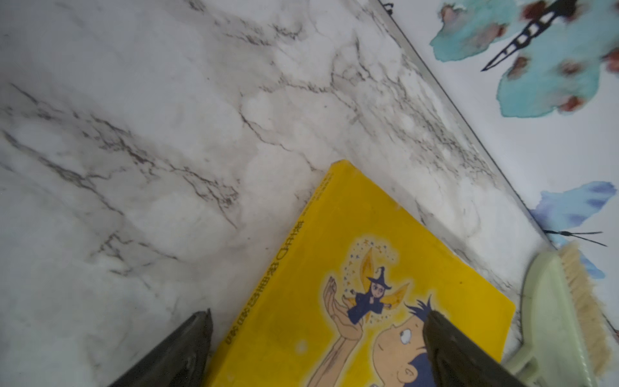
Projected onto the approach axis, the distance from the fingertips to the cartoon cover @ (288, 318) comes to 8 mm.
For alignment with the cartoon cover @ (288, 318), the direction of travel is left.
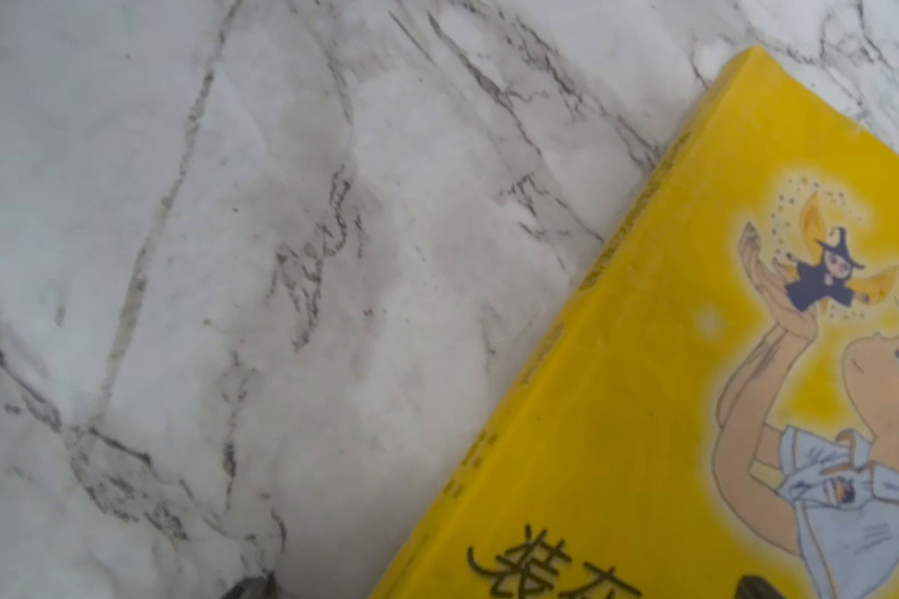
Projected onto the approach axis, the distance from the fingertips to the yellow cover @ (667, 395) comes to 31 mm.
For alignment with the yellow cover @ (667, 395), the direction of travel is right.
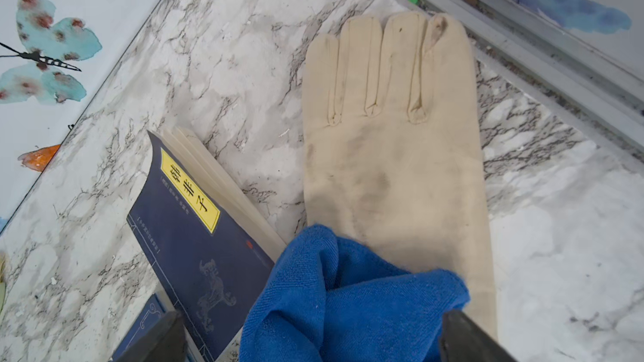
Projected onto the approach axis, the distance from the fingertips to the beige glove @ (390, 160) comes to 140 mm.
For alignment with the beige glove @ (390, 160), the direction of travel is right.
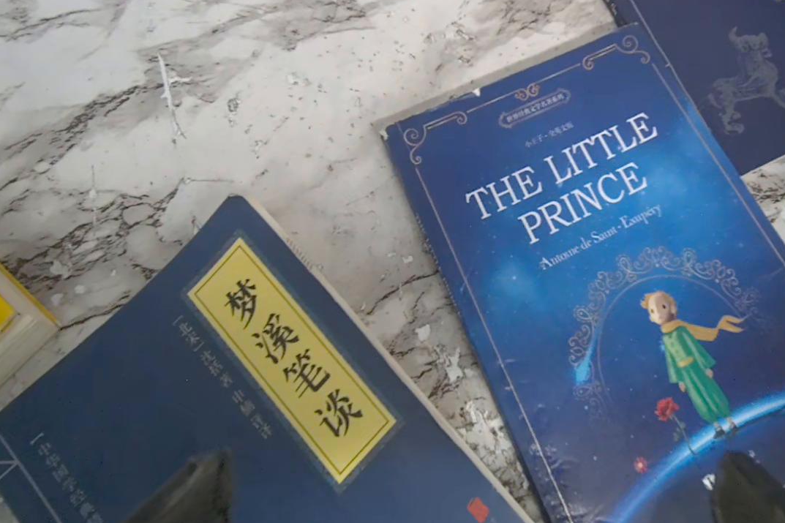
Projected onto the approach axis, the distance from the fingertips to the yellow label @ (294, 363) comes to 73 mm.
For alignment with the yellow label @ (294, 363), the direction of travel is left.
